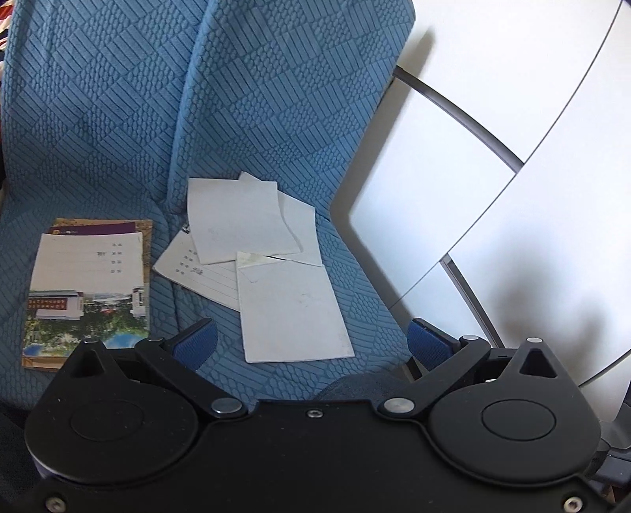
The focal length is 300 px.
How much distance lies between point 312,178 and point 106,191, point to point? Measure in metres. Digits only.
0.410
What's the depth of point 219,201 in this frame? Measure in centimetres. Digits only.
51.8
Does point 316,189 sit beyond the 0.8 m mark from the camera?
no
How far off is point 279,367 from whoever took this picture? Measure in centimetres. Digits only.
37.7
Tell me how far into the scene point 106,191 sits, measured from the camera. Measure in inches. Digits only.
17.1
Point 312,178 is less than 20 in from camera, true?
no
